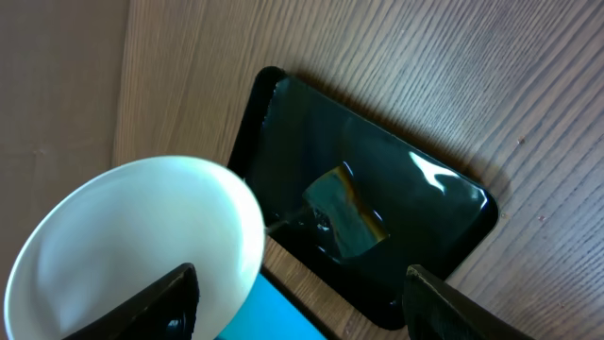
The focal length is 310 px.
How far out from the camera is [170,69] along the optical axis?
0.470 m

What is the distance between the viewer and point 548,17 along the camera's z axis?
228 mm

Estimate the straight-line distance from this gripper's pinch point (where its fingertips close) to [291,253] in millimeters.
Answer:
315

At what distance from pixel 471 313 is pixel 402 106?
0.261 metres

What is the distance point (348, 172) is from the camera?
34.1 cm

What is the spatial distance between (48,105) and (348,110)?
1.571 ft

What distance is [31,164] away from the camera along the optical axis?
51.1cm

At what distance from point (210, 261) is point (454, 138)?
238mm

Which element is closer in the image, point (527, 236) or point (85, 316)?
point (85, 316)

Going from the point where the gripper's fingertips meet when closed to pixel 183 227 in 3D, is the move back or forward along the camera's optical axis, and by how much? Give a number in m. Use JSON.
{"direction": "forward", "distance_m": 0.146}

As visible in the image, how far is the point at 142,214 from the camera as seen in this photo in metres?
0.234

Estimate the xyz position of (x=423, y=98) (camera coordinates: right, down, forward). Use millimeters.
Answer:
(117, -66, 288)

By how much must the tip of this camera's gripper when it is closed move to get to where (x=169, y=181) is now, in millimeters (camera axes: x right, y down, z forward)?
(-99, -25, 138)

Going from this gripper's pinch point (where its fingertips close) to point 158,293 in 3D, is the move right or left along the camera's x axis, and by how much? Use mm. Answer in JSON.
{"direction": "left", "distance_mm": 33}

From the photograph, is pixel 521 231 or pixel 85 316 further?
pixel 521 231

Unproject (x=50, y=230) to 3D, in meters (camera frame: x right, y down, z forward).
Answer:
(-0.170, 0.042, 0.207)

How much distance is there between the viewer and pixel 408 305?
91mm

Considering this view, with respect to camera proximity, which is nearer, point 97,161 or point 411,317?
point 411,317

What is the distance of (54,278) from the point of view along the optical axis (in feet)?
0.682

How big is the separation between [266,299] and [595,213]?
1.302 feet

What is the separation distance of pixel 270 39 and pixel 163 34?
203 millimetres

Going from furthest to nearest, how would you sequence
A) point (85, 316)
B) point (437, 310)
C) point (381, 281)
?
point (381, 281), point (85, 316), point (437, 310)

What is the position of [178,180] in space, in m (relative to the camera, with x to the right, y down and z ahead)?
(-0.092, 0.009, 0.234)

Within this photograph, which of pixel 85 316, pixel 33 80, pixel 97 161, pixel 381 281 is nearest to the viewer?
pixel 85 316

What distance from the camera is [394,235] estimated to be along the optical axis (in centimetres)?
32.8

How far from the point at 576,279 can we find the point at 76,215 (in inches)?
15.68

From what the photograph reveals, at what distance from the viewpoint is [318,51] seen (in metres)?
0.334
